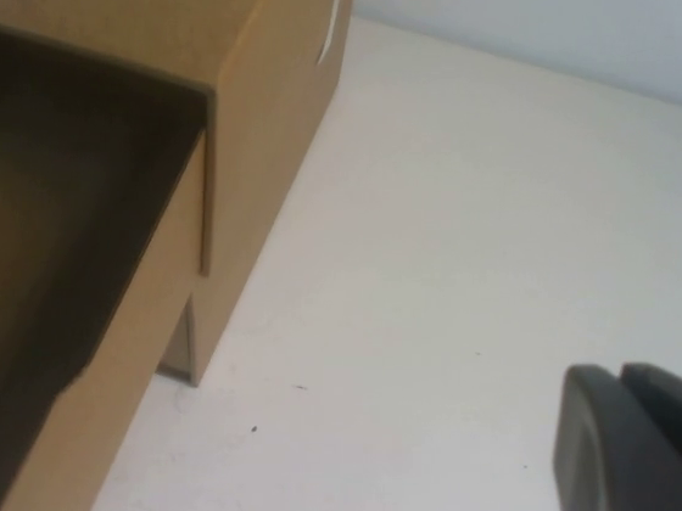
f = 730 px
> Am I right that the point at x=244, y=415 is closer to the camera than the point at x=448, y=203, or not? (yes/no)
Yes.
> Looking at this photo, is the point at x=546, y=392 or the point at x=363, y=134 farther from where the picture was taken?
The point at x=363, y=134.
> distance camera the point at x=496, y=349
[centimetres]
58.2cm.
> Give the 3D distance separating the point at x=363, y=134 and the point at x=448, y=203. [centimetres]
10.9cm.
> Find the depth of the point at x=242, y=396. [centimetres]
53.0cm.
